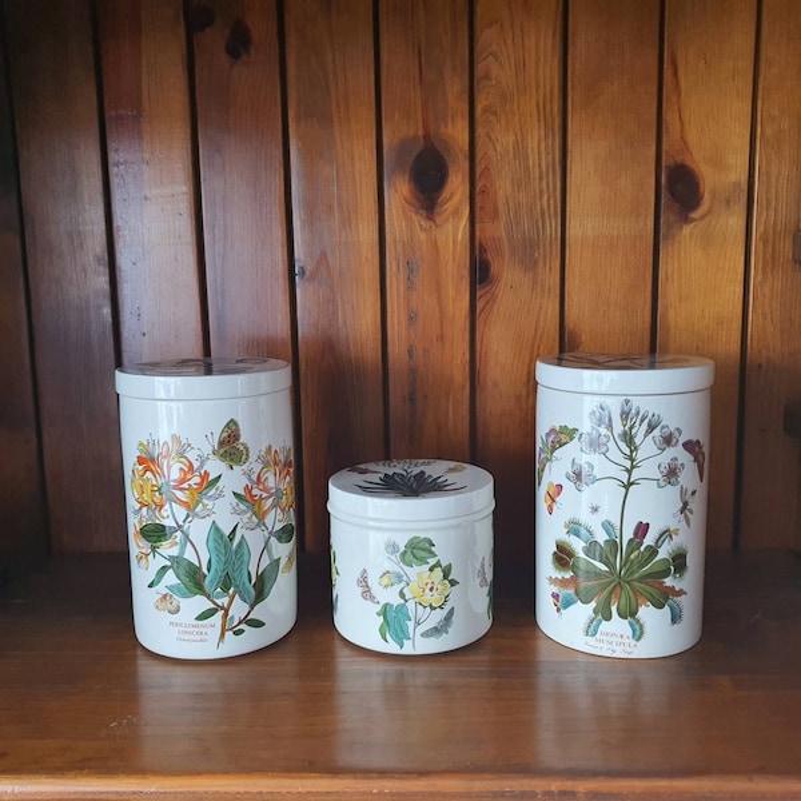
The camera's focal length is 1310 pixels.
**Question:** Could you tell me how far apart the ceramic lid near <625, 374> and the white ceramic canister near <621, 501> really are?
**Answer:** It comes to 8 centimetres.

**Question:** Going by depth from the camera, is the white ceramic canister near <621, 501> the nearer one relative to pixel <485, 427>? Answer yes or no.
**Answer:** Yes.

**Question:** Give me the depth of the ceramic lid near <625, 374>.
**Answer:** I'd say 77 centimetres.

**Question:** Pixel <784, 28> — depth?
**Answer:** 89 centimetres, roughly.

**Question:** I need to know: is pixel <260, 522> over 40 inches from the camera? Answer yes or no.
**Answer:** No.

